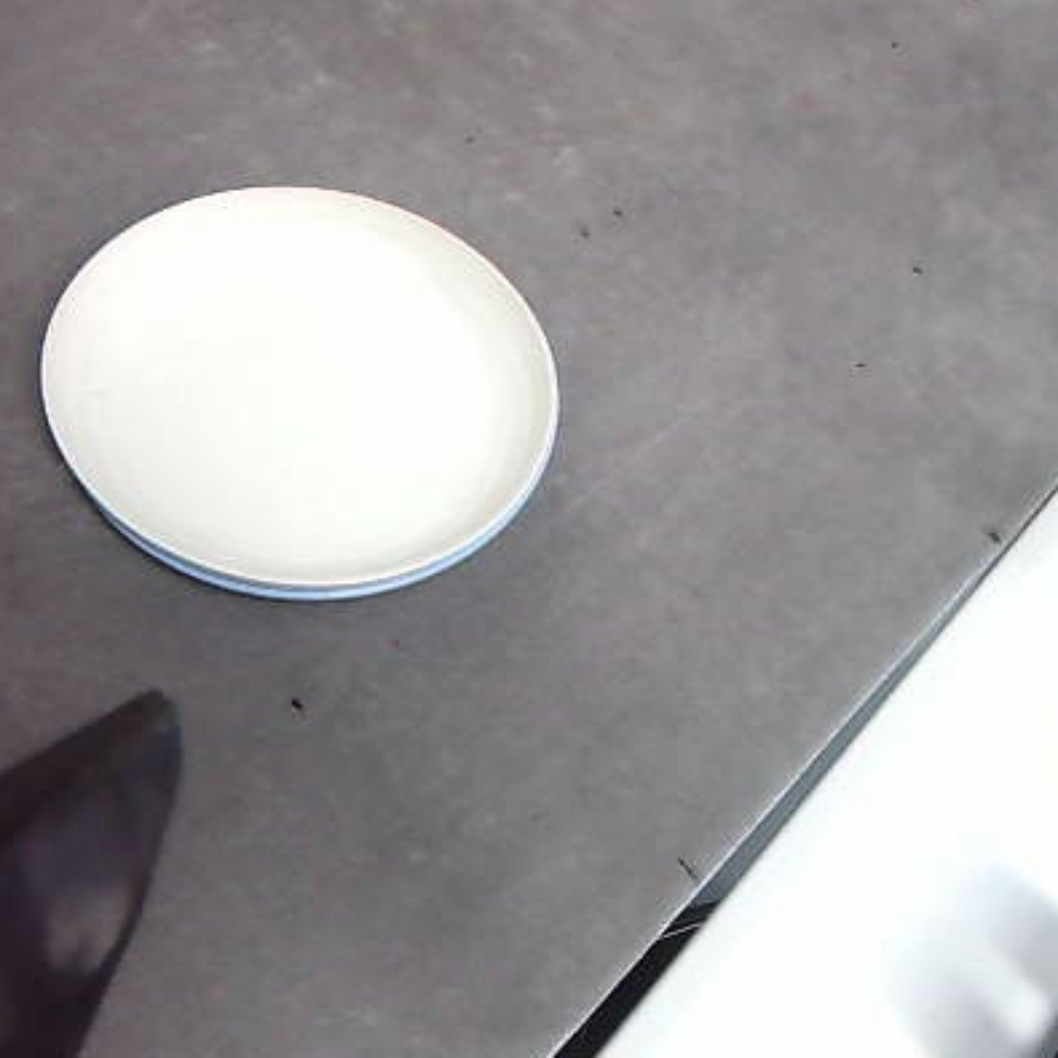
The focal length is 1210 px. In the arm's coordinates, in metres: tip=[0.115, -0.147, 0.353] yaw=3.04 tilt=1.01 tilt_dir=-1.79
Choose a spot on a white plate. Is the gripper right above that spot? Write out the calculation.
White plate: at (295, 387)
Going straight down, the gripper lands: below the image
Error right in the image ~ -0.093 m
Error up in the image ~ 0.278 m
Image right, in the arm's axes = (cos(yaw), sin(yaw)) = (cos(3.04), sin(3.04)) = (-0.995, 0.101)
Image up, in the arm's axes = (-sin(yaw), cos(yaw)) = (-0.101, -0.995)
Move = error right * image right + error up * image up = -0.093 * (-0.995, 0.101) + 0.278 * (-0.101, -0.995) = (0.064, -0.286) m
Goal = tip + move = (0.115, -0.147) + (0.064, -0.286) = (0.179, -0.433) m
Distance to move = sqrt(0.064**2 + (-0.286)**2) = 0.293 m
Lined up (within 0.02 m)? 0.293 >= 0.02, so no
